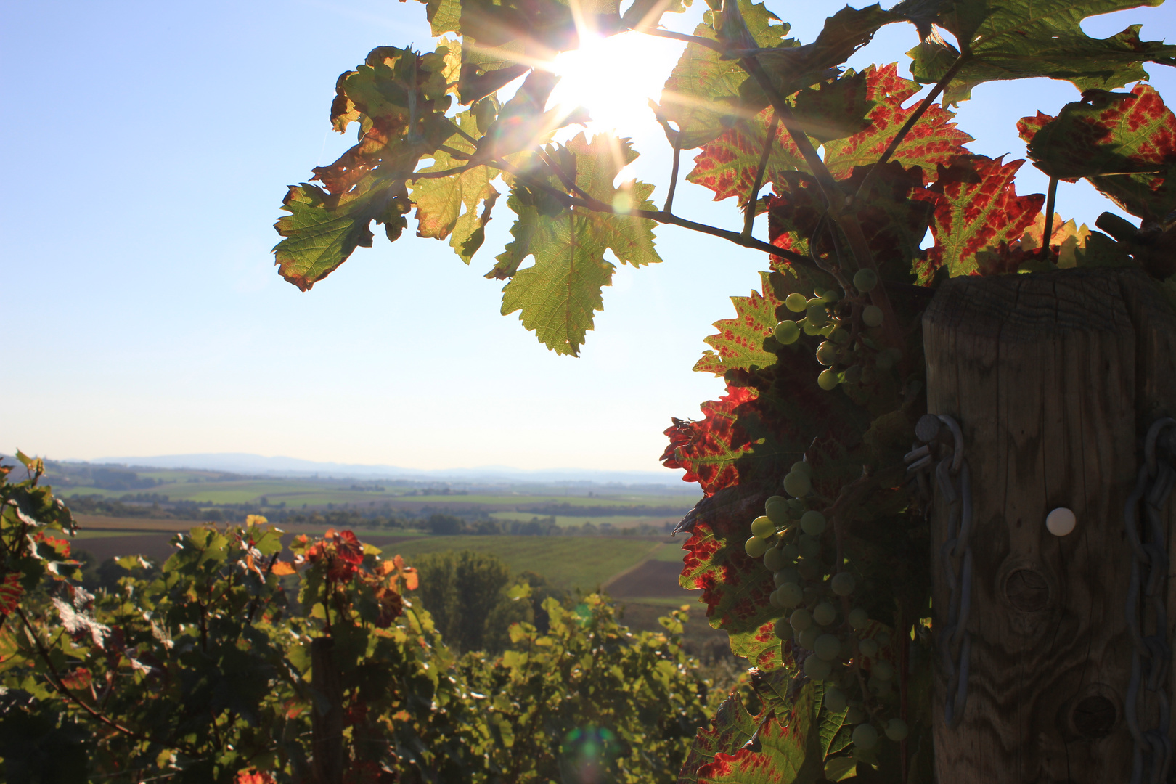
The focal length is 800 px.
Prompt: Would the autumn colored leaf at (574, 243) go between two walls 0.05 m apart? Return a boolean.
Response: false

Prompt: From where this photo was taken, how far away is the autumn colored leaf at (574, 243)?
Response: roughly 0.494 m

